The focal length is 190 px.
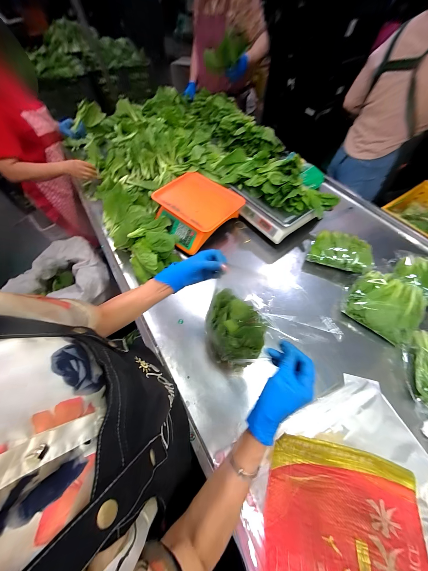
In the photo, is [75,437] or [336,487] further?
[336,487]

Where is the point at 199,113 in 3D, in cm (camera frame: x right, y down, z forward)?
(-10.3, -119.5, 131.9)

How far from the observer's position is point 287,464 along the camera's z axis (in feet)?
1.370

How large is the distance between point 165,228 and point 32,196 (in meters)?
0.910

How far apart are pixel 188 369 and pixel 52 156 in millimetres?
1263

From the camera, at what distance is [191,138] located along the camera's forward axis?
0.956m

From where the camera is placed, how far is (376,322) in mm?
568

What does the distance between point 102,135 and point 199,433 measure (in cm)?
161.6

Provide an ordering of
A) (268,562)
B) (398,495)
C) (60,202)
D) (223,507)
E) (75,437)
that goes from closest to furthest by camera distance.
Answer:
(75,437), (223,507), (268,562), (398,495), (60,202)

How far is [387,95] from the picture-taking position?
2.692 feet

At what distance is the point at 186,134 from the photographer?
36.88 inches

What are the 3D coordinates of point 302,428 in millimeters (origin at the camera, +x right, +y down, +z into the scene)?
(208, 336, 447)

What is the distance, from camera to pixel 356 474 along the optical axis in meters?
0.400

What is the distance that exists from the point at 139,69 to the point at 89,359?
245.2 centimetres

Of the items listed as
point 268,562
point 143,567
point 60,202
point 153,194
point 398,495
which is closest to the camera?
point 143,567

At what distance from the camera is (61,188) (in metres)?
1.055

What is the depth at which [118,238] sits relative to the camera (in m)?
0.727

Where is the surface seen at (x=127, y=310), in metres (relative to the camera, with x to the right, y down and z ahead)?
(-0.191, 0.056, 0.421)

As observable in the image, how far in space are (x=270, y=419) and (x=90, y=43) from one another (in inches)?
111.03

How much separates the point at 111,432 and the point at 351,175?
1.434 metres

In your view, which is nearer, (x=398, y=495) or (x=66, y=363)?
(x=66, y=363)

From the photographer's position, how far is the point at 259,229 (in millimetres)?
767

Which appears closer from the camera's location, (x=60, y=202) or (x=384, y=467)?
(x=384, y=467)
